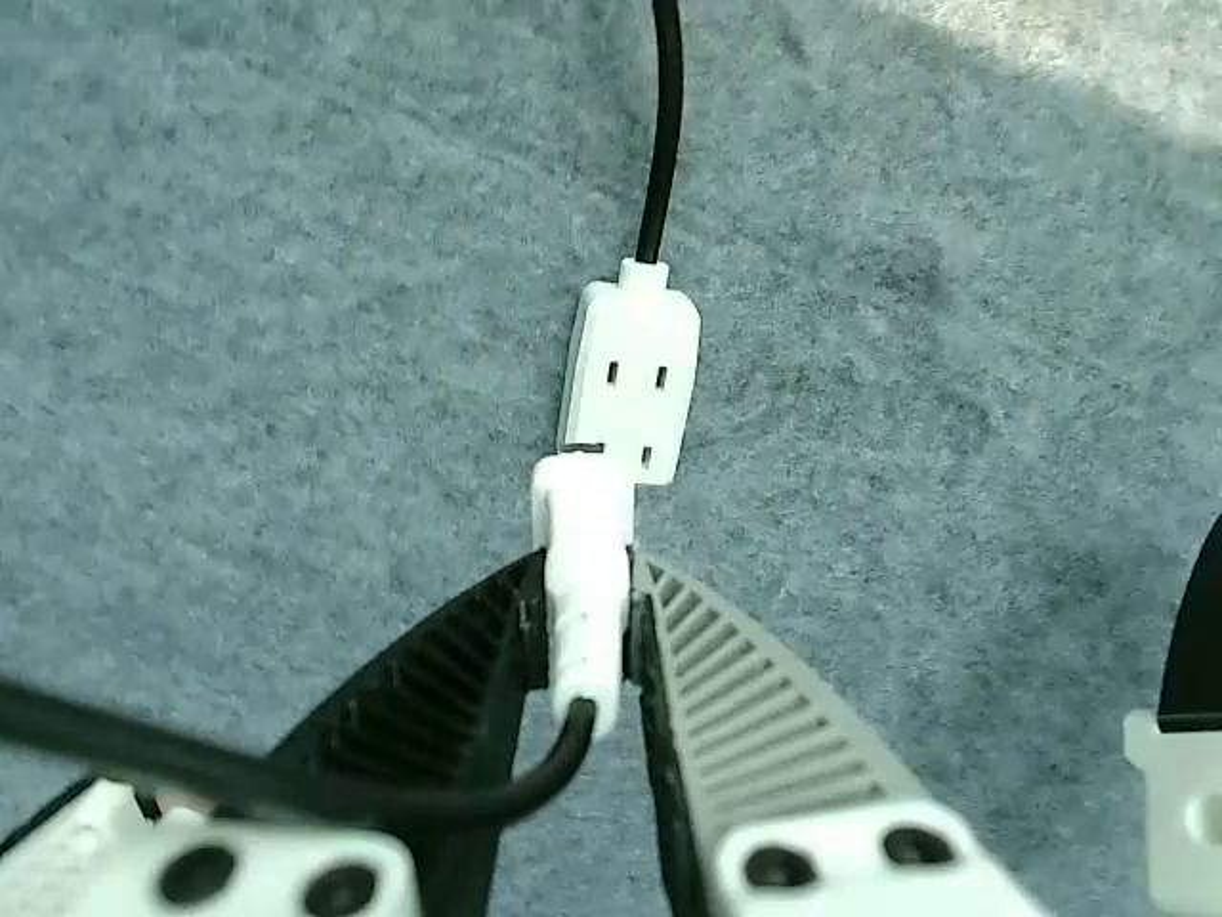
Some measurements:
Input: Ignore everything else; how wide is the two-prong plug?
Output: 0.5 inches
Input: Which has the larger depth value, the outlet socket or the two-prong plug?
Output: The outlet socket
